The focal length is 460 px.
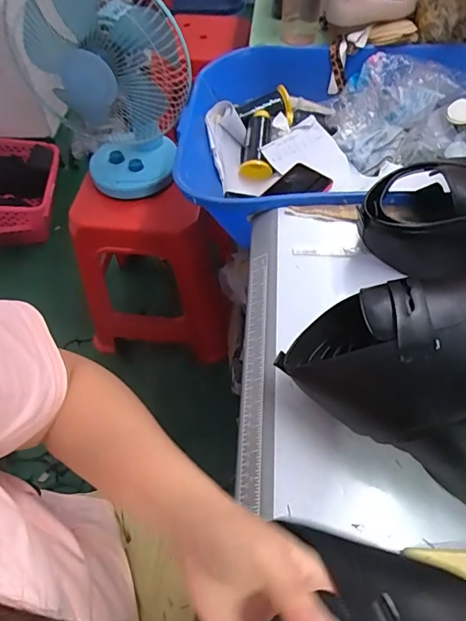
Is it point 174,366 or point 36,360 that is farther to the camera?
point 174,366

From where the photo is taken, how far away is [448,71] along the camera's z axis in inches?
35.48

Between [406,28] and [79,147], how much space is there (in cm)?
128.4

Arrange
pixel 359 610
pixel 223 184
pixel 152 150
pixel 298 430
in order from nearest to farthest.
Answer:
pixel 359 610, pixel 298 430, pixel 223 184, pixel 152 150

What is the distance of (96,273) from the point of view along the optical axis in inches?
47.50

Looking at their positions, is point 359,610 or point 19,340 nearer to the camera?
point 359,610

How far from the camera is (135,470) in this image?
331 millimetres

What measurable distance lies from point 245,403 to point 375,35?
835 millimetres

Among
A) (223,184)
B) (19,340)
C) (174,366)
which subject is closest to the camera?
(19,340)

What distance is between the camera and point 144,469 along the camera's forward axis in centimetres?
32.8

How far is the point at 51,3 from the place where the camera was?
75.6 cm

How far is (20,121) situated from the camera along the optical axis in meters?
1.620

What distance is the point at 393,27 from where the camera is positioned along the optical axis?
0.920 m

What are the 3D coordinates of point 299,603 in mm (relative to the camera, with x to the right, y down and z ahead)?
(31, 138, 221)

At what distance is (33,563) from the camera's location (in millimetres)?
263

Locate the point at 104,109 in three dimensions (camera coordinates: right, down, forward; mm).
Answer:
(-251, -393, 897)

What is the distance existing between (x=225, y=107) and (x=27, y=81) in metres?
0.395

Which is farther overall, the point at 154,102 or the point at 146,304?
the point at 146,304

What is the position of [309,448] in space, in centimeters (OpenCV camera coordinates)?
(7.4, 13.3, 44.7)

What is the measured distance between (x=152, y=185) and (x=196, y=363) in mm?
531

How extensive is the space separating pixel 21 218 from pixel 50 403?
49.66 inches

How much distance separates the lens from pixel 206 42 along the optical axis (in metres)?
1.590

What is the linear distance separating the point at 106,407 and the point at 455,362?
0.280 m
